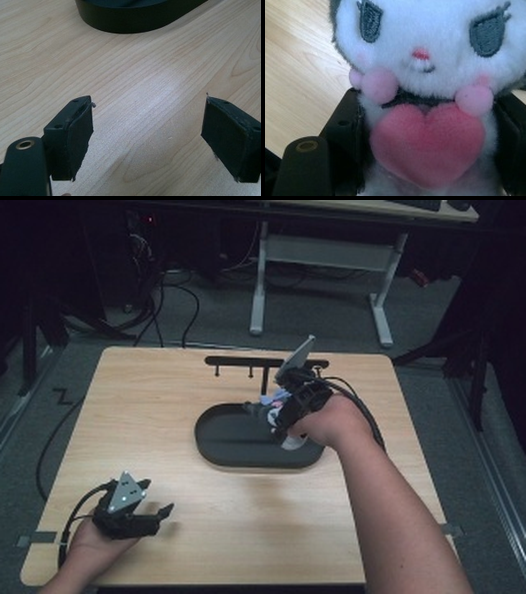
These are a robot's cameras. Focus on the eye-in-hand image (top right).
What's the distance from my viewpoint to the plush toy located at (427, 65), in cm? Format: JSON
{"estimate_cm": 7.3}
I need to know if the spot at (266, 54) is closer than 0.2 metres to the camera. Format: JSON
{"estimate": false}
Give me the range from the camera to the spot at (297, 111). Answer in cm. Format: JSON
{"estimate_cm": 30.5}
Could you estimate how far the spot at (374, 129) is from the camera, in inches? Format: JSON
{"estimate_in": 3.2}
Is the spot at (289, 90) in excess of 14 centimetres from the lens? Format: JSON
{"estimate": true}
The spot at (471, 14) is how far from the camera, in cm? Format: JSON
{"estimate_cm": 6.6}
